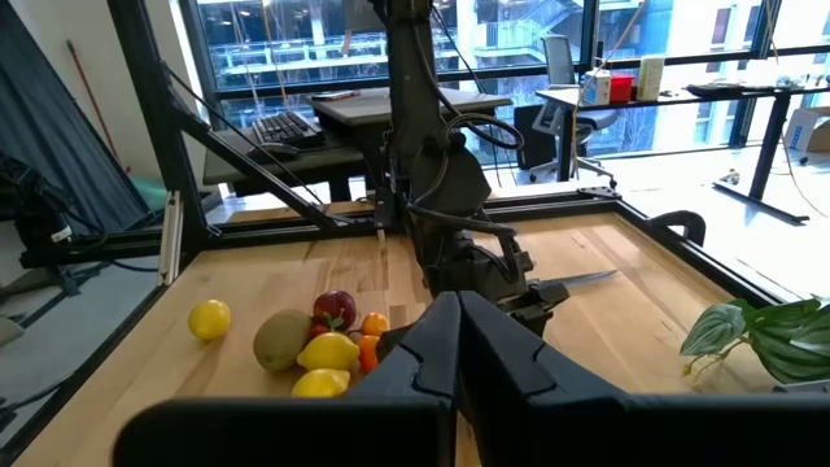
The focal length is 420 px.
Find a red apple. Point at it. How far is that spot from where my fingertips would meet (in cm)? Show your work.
Where the fingertips would meet: at (463, 304), depth ≈ 10.9 cm
Red apple: at (335, 311), depth ≈ 45.3 cm
Forward = object depth - fingertip depth = 45.3 - 10.9 = 34.4 cm
Right of the fingertips ≈ -10.5 cm
Down from the fingertips ≈ 6.7 cm
Distance = sqrt(forward^2 + right^2 + down^2) = sqrt(34.4^2 + (-10.5)^2 + 6.7^2) = 36.6 cm
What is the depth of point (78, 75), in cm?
288.6
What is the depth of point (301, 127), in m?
1.162
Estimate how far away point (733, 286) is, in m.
0.493
